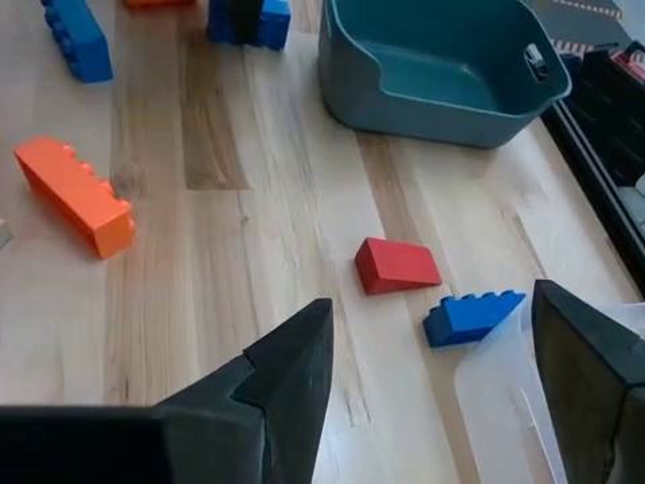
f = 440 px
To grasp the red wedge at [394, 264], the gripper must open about 3.3 centimeters.
